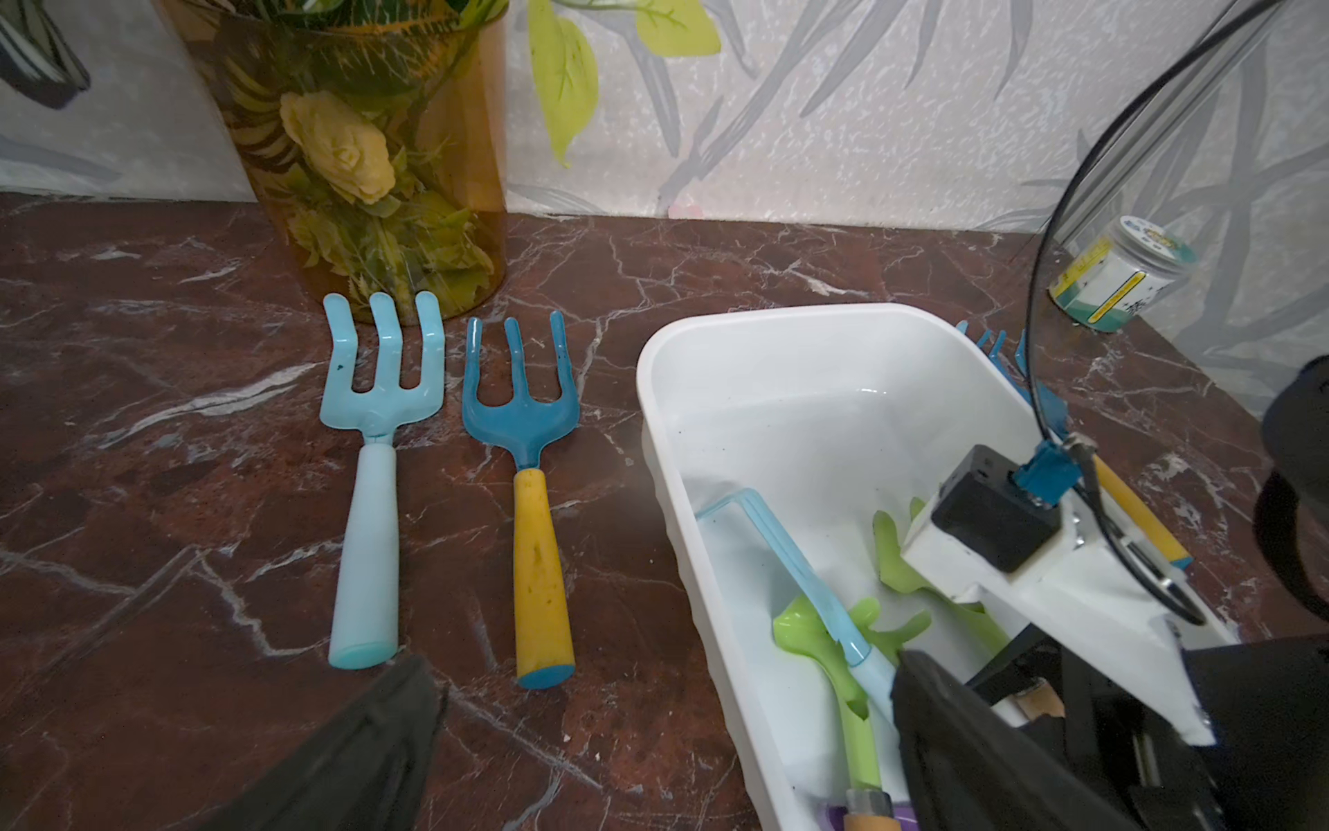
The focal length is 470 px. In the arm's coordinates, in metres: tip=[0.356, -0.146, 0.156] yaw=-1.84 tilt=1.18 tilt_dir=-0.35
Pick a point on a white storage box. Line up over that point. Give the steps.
White storage box: pixel (763, 316)
Going straight down, the gripper lands at: (592, 760)
Error right in the image: about 0.080 m
Error up in the image: about 0.212 m
Image right, in the arm's axes = (cos(yaw), sin(yaw)) = (cos(-1.84), sin(-1.84)) = (-0.266, -0.964)
Image up, in the arm's axes = (-sin(yaw), cos(yaw)) = (0.964, -0.266)
Move = error right * image right + error up * image up = 0.080 * (-0.266, -0.964) + 0.212 * (0.964, -0.266) = (0.183, -0.134) m
Target = tip + move = (0.356, -0.146) + (0.183, -0.134) = (0.539, -0.280) m
Distance to move = sqrt(0.183^2 + (-0.134)^2) = 0.227 m
Already lined up (within 0.02 m)? 0.227 >= 0.02, so no
